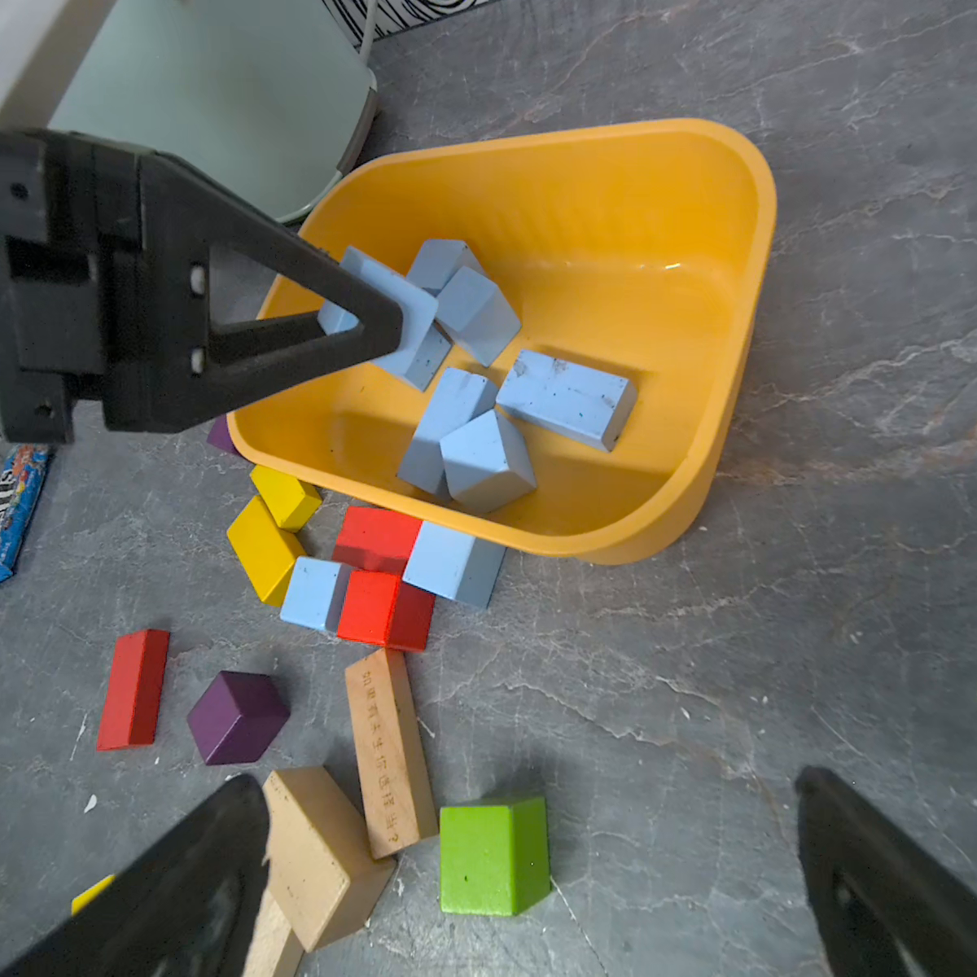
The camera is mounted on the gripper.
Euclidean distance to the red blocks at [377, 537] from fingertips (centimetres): 19
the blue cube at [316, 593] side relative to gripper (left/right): left
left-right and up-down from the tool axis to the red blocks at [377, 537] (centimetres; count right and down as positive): [-8, 6]
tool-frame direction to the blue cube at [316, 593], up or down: down
